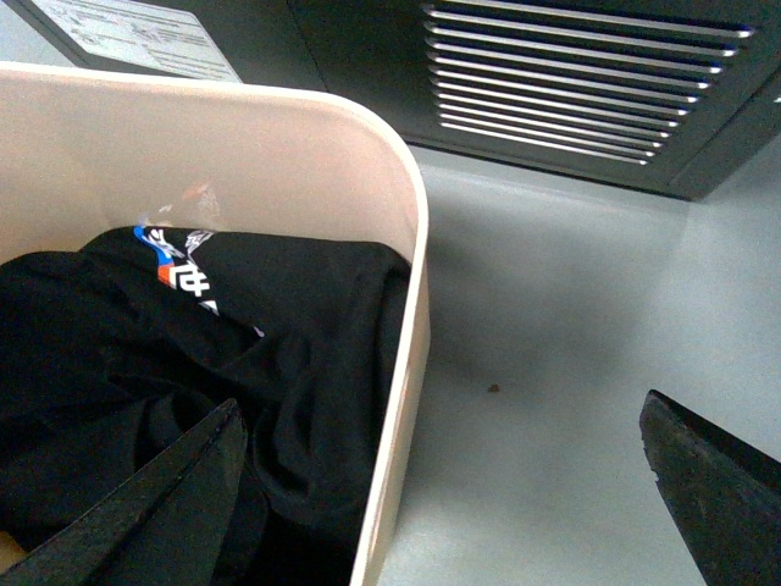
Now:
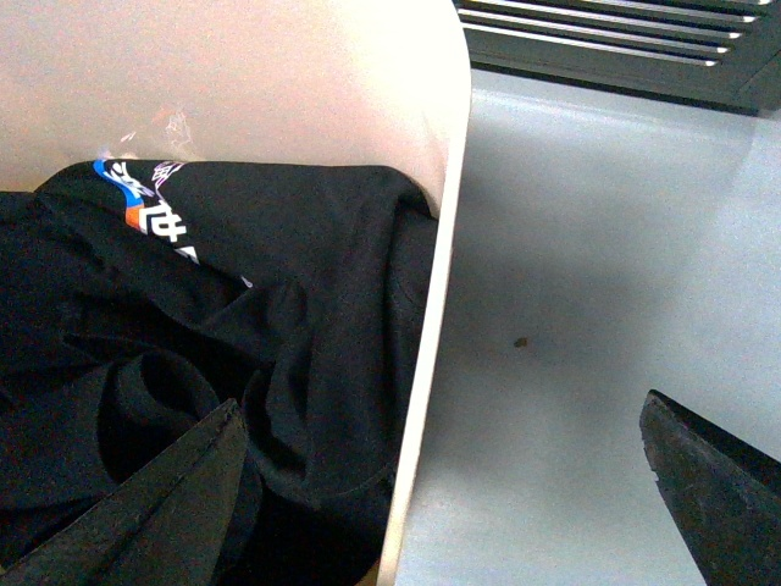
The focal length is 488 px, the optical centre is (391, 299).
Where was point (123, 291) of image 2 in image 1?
[155, 338]
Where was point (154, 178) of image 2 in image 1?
[187, 244]
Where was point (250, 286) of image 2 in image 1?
[263, 336]
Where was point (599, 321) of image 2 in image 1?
[562, 371]
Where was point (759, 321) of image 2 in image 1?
[698, 373]
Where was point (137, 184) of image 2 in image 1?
[170, 248]
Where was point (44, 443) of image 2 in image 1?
[85, 467]
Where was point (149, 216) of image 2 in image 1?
[178, 274]
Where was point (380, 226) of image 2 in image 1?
[372, 292]
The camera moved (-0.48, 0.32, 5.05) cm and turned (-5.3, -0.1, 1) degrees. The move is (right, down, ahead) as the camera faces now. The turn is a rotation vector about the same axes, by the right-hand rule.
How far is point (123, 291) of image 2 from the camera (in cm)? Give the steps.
In image 1: (155, 338)
Lens distortion: small
With the camera's turn undone = (155, 338) rotated by (5.3, 0.1, -1) degrees = (157, 297)
Shift in x = 157 - 123 = 34 px
Pixels from centre = 157 - 391 = -234 px
Depth = (focal length × move right - pixels from centre × move ahead) / shift = (488 × (-0.48) - (-234) × 5.05) / 34 = (-234.24 - (-1181.7)) / 34 = 947.46 / 34 = 27.9 cm
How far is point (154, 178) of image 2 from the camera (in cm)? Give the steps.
In image 1: (187, 244)
Lens distortion: small
With the camera's turn undone = (187, 244) rotated by (5.3, 0.1, -1) degrees = (184, 201)
Shift in x = 184 - 154 = 30 px
Pixels from centre = 184 - 391 = -207 px
Depth = (focal length × move right - pixels from centre × move ahead) / shift = (488 × (-0.48) - (-207) × 5.05) / 30 = (-234.24 - (-1045.35)) / 30 = 811.11 / 30 = 27.0 cm
